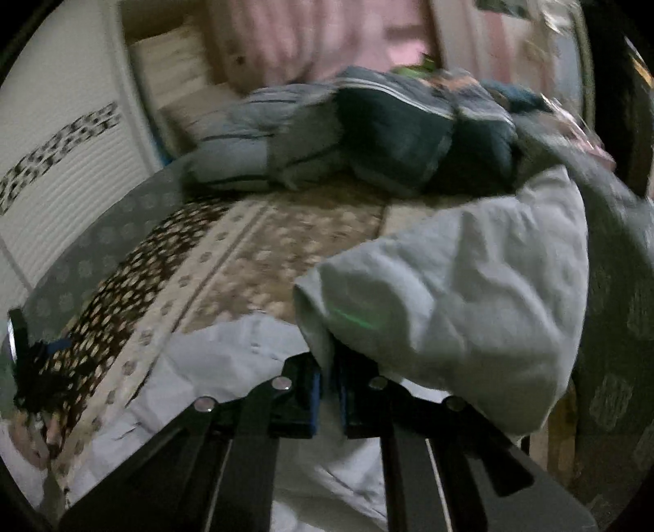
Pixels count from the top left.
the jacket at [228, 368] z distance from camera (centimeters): 37
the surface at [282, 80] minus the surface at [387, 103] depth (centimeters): 84
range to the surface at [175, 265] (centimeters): 73
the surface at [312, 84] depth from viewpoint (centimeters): 114
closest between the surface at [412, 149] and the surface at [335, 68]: surface at [412, 149]
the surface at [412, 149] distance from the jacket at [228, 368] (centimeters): 68
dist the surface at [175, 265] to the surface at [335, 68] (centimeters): 152
